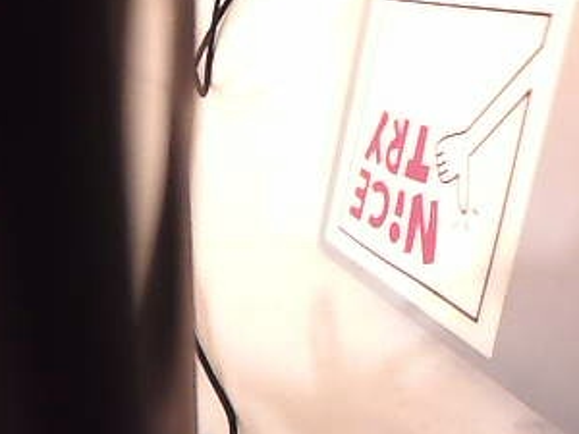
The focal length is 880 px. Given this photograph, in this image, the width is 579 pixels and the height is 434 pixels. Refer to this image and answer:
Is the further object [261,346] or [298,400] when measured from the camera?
[261,346]

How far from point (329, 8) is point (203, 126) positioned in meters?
0.147

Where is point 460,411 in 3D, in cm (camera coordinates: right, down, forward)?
(4.8, 5.5, 26.1)

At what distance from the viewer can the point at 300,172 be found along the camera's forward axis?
1.194 ft

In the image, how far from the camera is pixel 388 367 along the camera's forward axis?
0.296 metres

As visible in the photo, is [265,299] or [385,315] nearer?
[385,315]

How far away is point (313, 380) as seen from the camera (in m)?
0.341

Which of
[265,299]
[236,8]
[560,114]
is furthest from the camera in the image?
[236,8]

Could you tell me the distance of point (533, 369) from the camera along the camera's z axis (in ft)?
0.670

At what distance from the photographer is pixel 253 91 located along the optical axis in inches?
16.37

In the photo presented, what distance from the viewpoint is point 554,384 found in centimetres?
19.8

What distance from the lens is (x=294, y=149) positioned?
1.218 feet

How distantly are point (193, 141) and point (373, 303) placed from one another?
8.42 inches

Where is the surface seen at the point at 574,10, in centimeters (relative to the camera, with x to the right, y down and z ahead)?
(6.3, -4.6, 19.7)

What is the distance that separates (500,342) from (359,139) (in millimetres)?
89

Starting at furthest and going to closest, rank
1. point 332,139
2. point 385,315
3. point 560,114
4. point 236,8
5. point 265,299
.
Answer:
point 236,8 > point 265,299 > point 332,139 > point 385,315 > point 560,114

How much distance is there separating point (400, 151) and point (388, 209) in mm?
18

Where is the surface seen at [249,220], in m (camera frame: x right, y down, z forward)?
(-0.018, 0.002, 0.409)

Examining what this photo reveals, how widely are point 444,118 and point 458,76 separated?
0.040ft

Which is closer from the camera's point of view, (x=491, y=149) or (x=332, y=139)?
(x=491, y=149)

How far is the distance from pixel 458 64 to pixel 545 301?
0.227 feet

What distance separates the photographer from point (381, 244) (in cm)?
26.5

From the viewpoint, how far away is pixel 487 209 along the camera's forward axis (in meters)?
0.222
